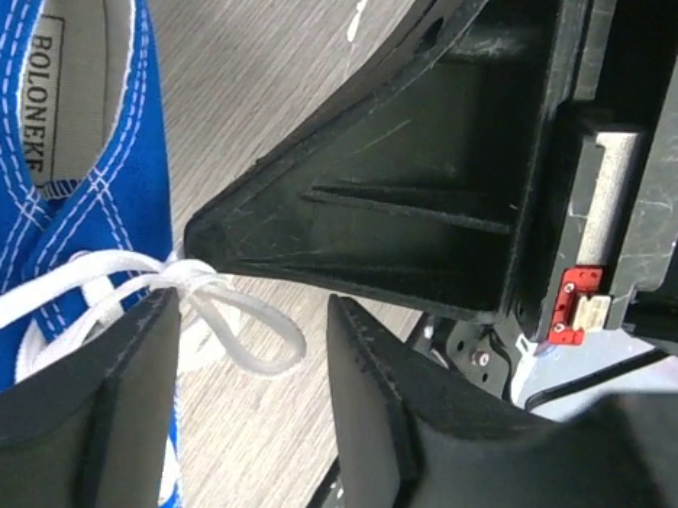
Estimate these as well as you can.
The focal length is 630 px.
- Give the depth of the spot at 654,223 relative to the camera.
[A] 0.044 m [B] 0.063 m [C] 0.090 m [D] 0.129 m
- [D] 0.129 m
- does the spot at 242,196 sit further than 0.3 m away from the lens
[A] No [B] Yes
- [A] No
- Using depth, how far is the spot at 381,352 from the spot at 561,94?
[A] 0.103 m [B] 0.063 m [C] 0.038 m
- [B] 0.063 m
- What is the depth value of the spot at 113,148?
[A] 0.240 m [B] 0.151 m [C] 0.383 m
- [B] 0.151 m
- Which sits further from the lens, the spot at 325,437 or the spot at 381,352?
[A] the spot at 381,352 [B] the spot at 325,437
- [B] the spot at 325,437
